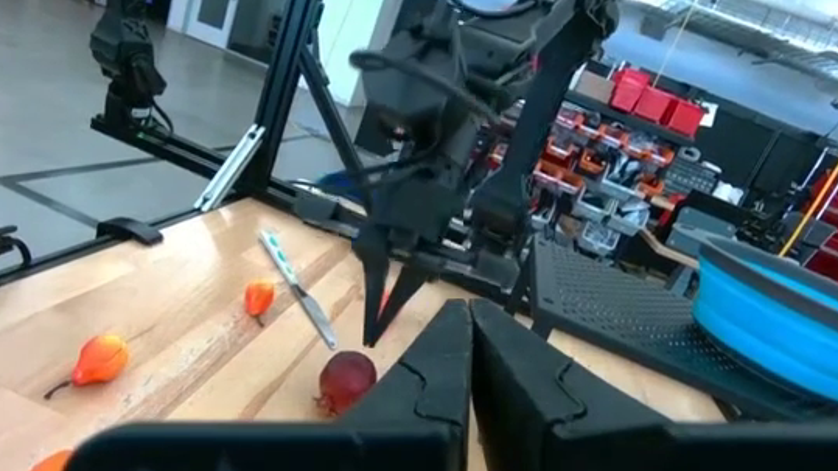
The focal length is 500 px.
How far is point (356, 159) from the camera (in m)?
0.715
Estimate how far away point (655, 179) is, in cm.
213.5
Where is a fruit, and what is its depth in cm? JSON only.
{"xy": [349, 370], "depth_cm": 39.2}
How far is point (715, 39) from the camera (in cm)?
425.6
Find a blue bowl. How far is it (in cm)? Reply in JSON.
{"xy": [823, 339], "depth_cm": 37.1}
